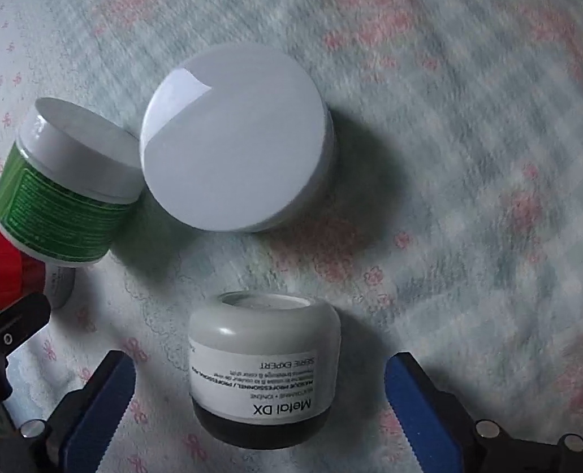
Question: What's the distance to the point at (x=513, y=200) from the camera position in mm?
Answer: approximately 114 millimetres

Question: Estimate the camera's range to the point at (x=424, y=87). I need it in mm.
Answer: approximately 124 millimetres

Question: How much farther than the point at (x=217, y=142) is the point at (x=39, y=363) from the camera in mm?
Answer: approximately 70 millimetres

Question: whats closer to the camera the point at (x=319, y=296) or the point at (x=420, y=417)
Answer: the point at (x=420, y=417)

